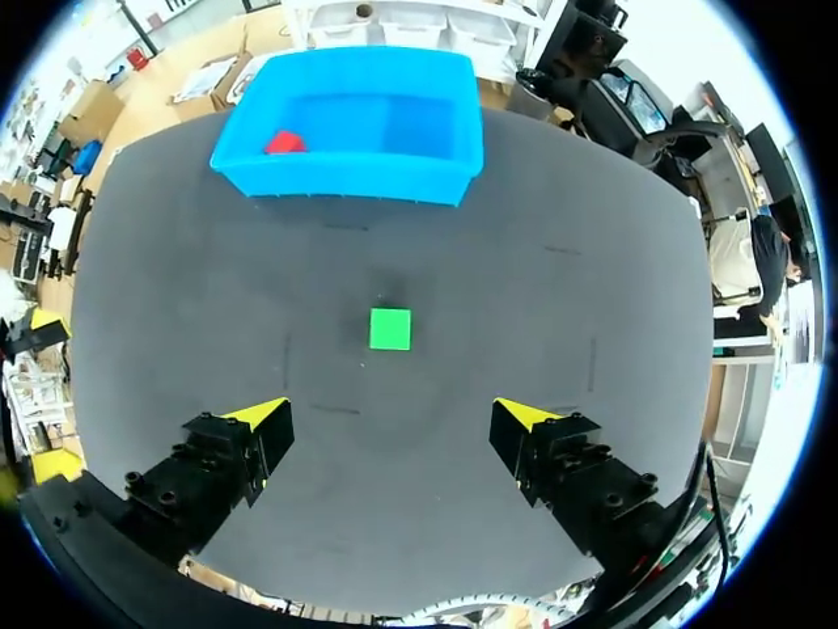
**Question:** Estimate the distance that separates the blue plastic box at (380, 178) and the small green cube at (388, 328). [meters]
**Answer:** 0.119 meters

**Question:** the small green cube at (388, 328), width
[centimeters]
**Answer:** 3.0 centimeters

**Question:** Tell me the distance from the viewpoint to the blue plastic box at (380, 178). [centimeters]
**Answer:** 20.6 centimeters

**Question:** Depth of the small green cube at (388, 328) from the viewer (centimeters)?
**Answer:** 19.9 centimeters

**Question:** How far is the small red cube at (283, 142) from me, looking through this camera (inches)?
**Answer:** 8.4 inches

